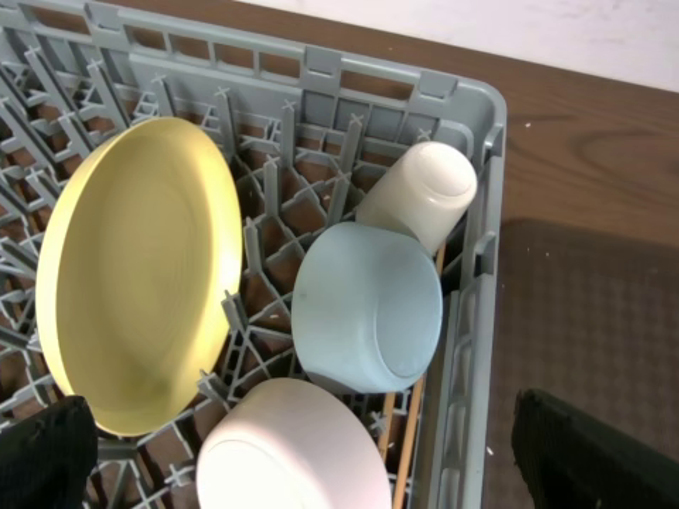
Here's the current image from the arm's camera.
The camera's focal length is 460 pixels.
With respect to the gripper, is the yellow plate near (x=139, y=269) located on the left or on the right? Hmm, left.
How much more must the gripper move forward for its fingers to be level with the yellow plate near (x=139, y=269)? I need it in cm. Around 17.6 cm forward.
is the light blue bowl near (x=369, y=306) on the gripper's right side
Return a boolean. true
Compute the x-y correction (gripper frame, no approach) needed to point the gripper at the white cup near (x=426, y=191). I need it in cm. The in-plane displacement from the gripper axis to the white cup near (x=426, y=191) amounts to 8.9 cm right and 2.8 cm down.
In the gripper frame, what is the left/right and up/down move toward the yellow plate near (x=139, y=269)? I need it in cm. The gripper should go 9.7 cm left and 5.8 cm down.
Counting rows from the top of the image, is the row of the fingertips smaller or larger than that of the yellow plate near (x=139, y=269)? The row number is larger for the fingertips.
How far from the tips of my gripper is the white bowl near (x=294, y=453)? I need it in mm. 153 mm in a straight line.
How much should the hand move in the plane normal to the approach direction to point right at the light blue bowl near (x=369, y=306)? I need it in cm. Move 4.1 cm right and 6.8 cm down.
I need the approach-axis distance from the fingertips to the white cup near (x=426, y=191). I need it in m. Close to 0.235 m.
